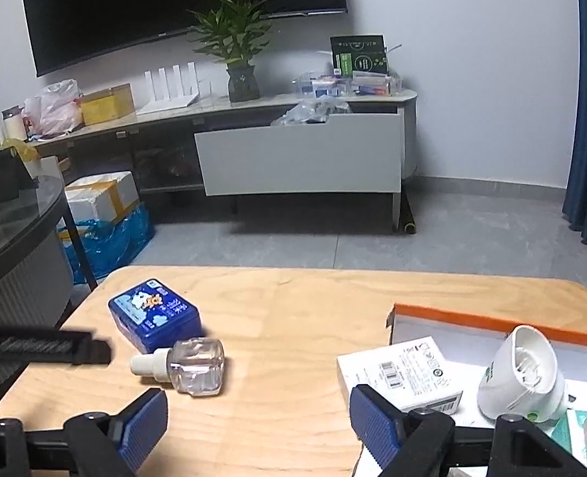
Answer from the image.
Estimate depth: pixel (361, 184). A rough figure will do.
Roughly 1152 millimeters.
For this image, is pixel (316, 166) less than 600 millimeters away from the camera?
no
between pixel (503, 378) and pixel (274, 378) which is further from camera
Pixel (274, 378) is deeper.
